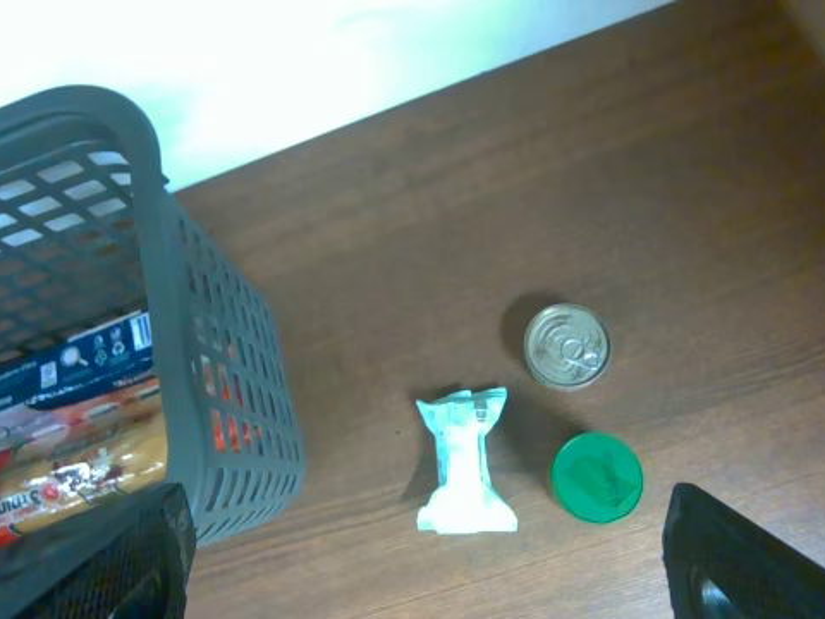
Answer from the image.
In the real world, how wide is the tin can at pixel (568, 346)?
7.3 cm
How far is the tin can at pixel (568, 346) from where the picture was taken?
49.2 cm
Taking depth into account, what's the distance between the tin can at pixel (568, 346) and the basket at pixel (45, 239)?
43.4 cm
